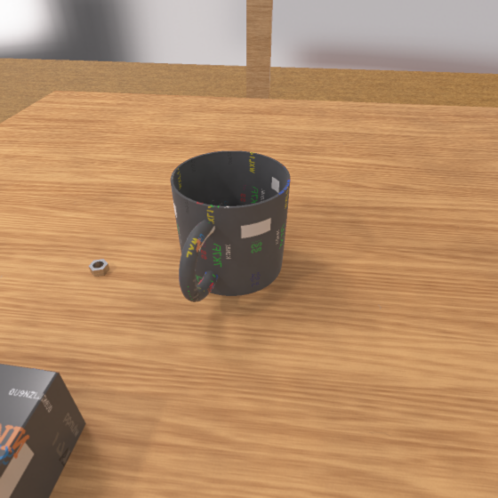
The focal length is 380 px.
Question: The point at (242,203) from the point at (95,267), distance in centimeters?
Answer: around 13.0 cm

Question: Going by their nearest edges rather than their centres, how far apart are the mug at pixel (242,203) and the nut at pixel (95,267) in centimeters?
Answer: around 5.9 cm

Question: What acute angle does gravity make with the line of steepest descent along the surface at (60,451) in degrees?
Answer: around 0 degrees

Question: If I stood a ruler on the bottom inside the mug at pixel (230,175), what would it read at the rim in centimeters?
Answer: around 7.3 cm

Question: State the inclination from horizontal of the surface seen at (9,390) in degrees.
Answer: around 0 degrees

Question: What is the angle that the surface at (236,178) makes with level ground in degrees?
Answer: around 90 degrees

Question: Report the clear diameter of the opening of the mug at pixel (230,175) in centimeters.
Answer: around 8.0 cm

